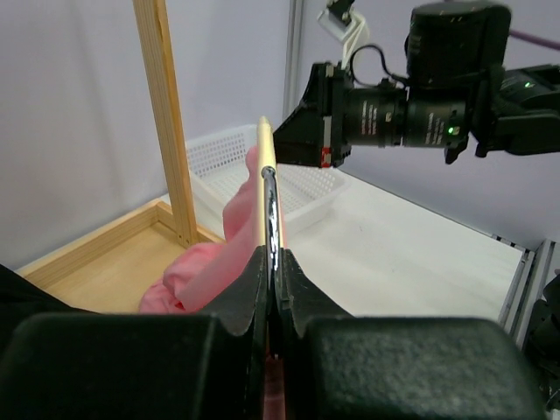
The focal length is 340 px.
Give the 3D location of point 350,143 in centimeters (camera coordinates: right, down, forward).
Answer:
(6.9, -7.0, 34.0)

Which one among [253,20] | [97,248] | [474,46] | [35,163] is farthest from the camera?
[253,20]

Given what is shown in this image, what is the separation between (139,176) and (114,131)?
11.7cm

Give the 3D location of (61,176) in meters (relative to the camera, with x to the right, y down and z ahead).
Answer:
(-0.393, -0.066, 0.604)

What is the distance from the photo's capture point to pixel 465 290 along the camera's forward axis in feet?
2.06

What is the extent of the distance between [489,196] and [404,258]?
28.9 cm

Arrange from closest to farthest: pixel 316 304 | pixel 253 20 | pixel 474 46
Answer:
1. pixel 316 304
2. pixel 474 46
3. pixel 253 20

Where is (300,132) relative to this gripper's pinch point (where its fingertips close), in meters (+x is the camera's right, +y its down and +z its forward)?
(0.022, -0.103, 0.204)

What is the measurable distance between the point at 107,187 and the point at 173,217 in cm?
15.1

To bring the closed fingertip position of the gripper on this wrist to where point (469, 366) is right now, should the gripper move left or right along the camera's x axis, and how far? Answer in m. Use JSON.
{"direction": "right", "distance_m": 0.019}

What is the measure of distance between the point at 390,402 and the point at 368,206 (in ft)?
2.67

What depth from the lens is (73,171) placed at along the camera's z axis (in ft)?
2.03

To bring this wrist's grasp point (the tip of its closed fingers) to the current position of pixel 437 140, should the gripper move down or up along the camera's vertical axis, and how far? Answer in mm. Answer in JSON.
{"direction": "up", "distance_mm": 85}

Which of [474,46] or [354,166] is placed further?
[354,166]

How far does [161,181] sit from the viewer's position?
2.587ft

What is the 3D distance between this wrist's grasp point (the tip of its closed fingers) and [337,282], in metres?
0.50

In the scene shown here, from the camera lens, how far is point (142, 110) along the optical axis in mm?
672

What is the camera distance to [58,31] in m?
0.51

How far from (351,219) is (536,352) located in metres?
0.40

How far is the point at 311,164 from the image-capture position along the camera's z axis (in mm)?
358

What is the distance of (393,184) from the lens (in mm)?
933

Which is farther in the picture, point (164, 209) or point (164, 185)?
point (164, 185)

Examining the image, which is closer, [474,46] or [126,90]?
[474,46]

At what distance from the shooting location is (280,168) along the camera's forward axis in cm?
87.0

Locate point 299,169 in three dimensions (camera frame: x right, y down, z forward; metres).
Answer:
(0.044, -0.105, 0.816)

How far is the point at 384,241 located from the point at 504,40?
50.7 cm

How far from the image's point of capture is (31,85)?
51.0 centimetres
